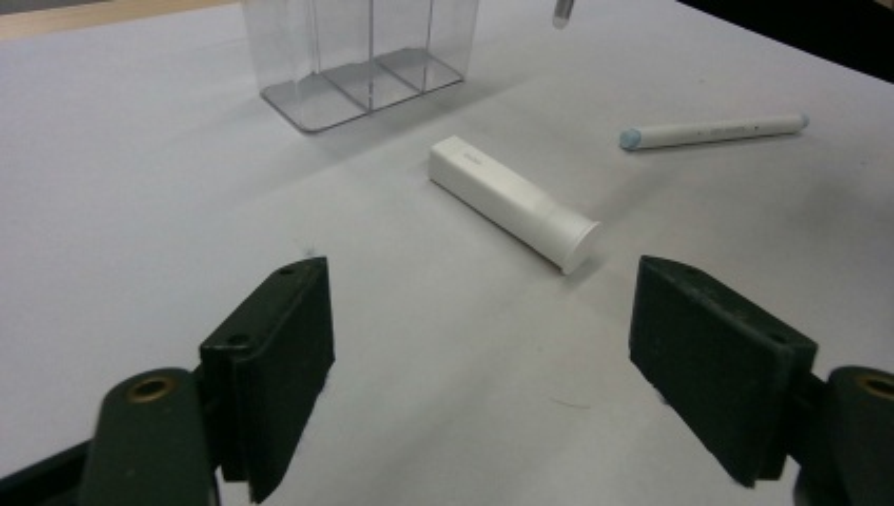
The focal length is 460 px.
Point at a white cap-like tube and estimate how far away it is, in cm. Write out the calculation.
Position in the image: (515, 201)
Edges: (428, 153), (587, 252)
Span in the image = √((587 − 428)² + (252 − 153)²) = 187 px
Real span ≈ 9.1 cm
Distance from the camera = focal length × real span / span in the image = 460 × 9.1 / 187 = 22.4 cm
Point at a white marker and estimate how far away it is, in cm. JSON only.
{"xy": [711, 131], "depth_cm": 29.0}
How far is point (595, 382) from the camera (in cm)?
17.2
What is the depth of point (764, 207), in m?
0.259
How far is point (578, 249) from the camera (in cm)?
19.6
